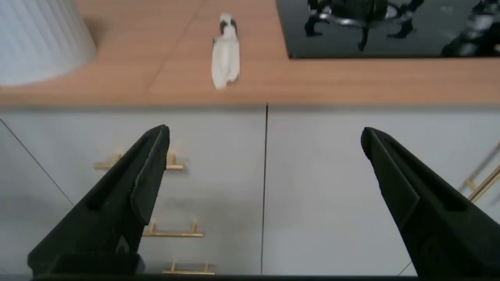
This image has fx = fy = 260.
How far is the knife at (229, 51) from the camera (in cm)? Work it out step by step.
Actual size ~ 4.1 cm
Endpoints: (212, 51), (239, 51)
Size in pixels = 239 - 212 = 27 px
Depth = focal length * actual size / size in pixels = 260 * 4.1 / 27 = 39.5 cm
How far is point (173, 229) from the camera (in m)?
0.647
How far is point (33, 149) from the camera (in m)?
0.421
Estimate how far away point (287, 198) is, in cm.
51.6
